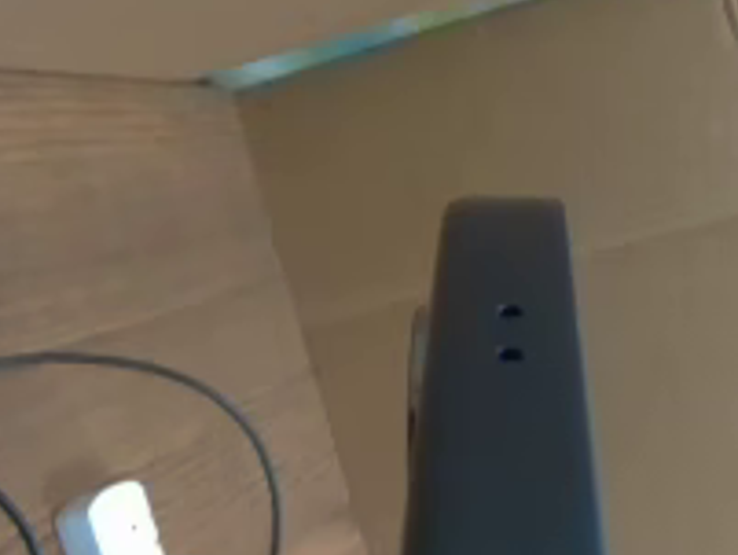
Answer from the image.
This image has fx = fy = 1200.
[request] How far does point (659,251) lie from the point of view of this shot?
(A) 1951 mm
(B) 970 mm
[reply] B
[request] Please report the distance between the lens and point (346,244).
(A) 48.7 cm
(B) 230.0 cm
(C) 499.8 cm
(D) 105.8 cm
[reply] D
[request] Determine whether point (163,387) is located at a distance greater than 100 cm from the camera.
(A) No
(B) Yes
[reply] A
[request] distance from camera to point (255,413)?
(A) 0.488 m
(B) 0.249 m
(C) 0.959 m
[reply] C
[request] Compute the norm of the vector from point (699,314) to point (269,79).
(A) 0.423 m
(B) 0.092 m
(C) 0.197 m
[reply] A
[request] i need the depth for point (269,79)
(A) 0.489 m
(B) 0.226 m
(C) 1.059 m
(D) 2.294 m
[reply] C
